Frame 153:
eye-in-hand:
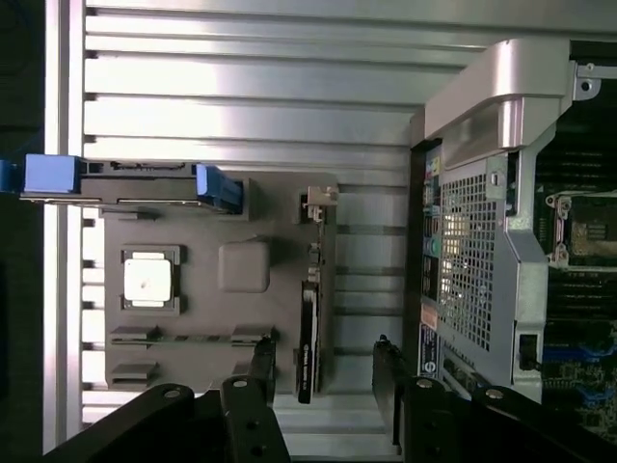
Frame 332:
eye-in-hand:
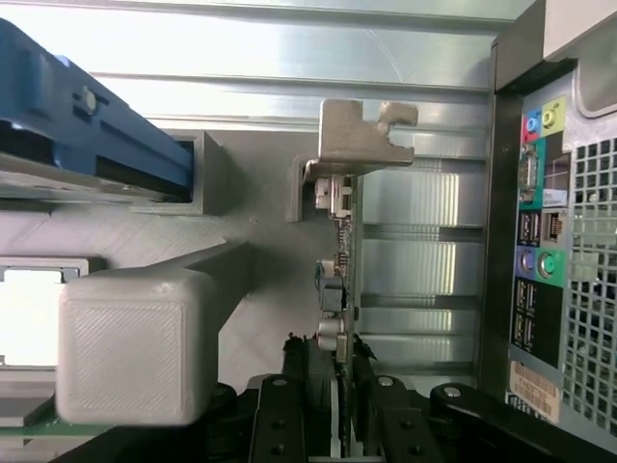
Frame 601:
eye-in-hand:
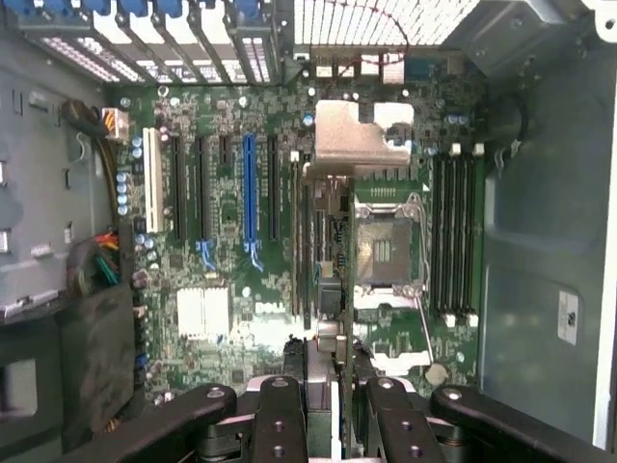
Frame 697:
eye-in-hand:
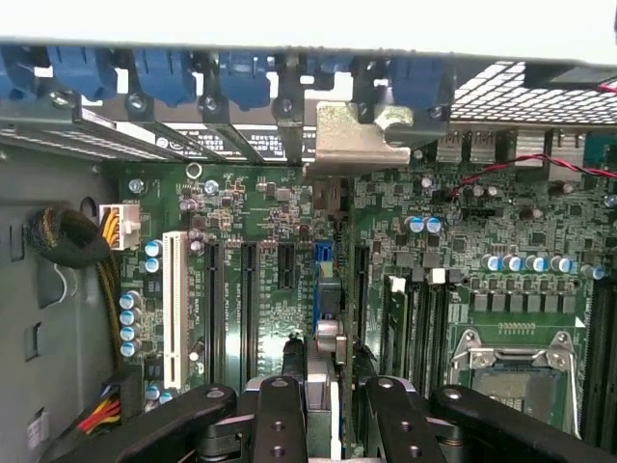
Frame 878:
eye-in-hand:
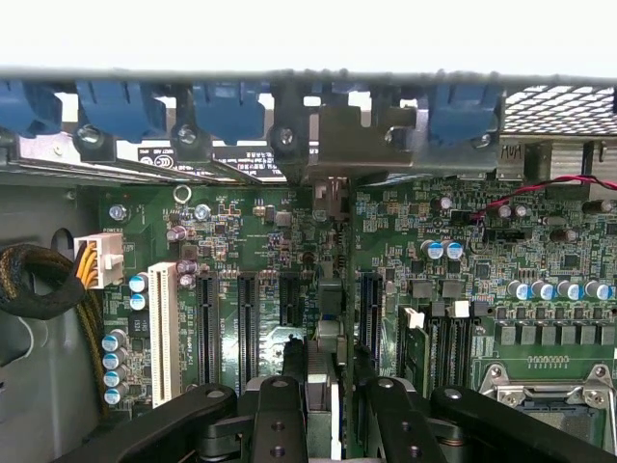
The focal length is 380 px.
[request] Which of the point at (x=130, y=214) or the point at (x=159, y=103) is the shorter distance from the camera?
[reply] the point at (x=159, y=103)
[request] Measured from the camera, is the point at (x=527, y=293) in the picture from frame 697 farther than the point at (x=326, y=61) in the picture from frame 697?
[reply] yes
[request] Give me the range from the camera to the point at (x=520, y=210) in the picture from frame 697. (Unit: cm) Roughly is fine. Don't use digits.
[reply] twenty-two centimetres
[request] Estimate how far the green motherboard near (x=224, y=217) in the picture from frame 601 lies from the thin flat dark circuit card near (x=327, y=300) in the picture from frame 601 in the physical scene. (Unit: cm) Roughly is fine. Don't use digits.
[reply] twenty-two centimetres
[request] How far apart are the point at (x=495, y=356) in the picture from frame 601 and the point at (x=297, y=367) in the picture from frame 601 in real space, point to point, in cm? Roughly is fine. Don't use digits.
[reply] twenty-six centimetres
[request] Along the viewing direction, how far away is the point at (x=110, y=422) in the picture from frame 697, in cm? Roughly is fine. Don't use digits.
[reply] nineteen centimetres
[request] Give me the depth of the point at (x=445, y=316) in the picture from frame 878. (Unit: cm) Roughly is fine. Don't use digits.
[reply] nineteen centimetres
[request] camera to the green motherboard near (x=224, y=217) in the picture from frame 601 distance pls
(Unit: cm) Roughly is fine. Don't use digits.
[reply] thirty-three centimetres
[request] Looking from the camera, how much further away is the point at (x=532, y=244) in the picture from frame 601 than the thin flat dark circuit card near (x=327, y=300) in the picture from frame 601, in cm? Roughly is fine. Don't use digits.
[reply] fourteen centimetres
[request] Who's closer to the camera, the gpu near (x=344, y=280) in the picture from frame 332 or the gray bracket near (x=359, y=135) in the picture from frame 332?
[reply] the gray bracket
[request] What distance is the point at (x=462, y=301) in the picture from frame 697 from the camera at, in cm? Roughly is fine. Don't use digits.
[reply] twenty-two centimetres
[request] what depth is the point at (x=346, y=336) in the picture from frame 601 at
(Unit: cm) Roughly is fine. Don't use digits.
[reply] thirteen centimetres
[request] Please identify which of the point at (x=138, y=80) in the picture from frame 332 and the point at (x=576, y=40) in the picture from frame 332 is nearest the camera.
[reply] the point at (x=576, y=40) in the picture from frame 332
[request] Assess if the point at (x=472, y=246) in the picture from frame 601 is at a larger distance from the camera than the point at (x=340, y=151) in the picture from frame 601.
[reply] yes
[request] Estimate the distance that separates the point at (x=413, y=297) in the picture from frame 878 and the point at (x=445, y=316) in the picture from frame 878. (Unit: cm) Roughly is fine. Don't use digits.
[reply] two centimetres
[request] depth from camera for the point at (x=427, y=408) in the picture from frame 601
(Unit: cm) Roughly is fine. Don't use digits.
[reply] ten centimetres
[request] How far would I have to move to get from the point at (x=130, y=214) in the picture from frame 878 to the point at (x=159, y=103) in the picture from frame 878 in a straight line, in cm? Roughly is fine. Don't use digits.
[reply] thirteen centimetres
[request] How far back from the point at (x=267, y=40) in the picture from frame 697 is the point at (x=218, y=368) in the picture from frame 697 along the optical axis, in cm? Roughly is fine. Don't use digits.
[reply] sixteen centimetres
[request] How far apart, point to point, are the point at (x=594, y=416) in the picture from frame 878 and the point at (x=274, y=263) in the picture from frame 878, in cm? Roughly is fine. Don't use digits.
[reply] nineteen centimetres
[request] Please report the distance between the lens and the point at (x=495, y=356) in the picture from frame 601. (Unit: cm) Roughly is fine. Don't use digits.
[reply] thirty-two centimetres
